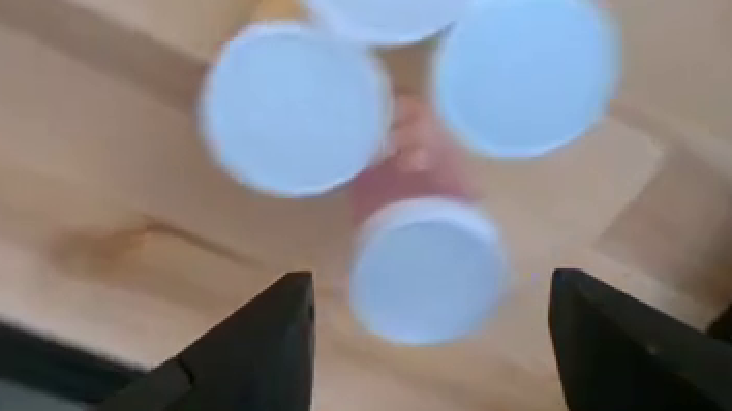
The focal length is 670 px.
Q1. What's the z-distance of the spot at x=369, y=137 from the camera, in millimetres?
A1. 96

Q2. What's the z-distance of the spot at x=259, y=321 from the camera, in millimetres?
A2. 85

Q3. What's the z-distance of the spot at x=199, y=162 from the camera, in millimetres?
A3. 167

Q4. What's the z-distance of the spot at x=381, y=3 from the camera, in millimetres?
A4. 88

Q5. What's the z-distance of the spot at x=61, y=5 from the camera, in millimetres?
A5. 148

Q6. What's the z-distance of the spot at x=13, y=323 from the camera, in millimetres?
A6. 190

